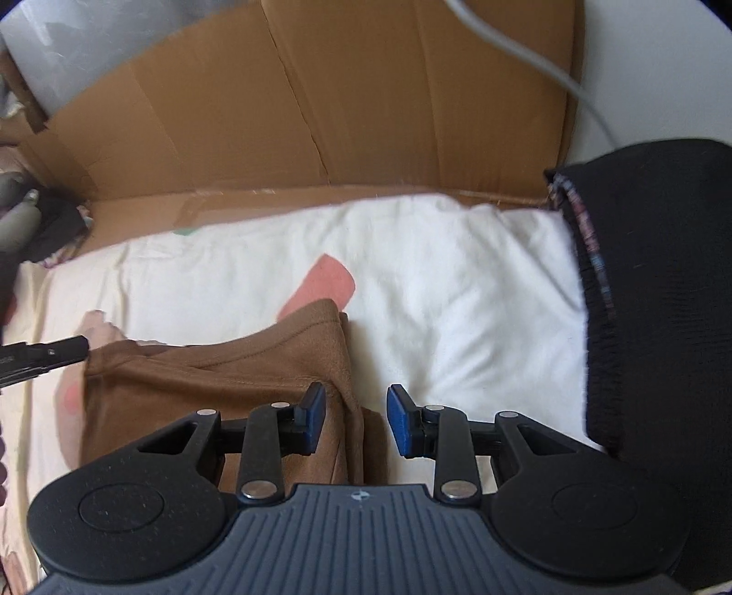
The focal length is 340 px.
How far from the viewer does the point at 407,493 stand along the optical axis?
0.05 meters

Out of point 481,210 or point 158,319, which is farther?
point 158,319

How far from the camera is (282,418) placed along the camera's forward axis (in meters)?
0.10

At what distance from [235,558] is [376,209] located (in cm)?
27.4

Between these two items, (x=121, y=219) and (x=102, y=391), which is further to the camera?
(x=121, y=219)

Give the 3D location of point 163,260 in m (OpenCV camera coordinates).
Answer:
(-0.220, -0.057, 0.325)

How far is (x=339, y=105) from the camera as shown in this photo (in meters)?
0.25

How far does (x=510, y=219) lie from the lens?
0.832 ft

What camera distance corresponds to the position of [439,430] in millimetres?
87

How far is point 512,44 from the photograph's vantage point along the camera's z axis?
15.2 cm

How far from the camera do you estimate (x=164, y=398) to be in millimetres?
217

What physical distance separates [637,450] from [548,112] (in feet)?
0.74

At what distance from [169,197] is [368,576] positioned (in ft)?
1.74

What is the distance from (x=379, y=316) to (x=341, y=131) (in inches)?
6.85

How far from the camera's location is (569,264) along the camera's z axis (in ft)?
0.74

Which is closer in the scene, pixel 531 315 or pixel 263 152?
pixel 531 315

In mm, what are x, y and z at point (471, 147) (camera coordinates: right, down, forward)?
(90, -137, 250)

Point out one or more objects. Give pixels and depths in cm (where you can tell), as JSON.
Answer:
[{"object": "folded brown garment", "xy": [220, 380]}, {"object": "white bear-print bedspread", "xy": [458, 283], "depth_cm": 23.2}]
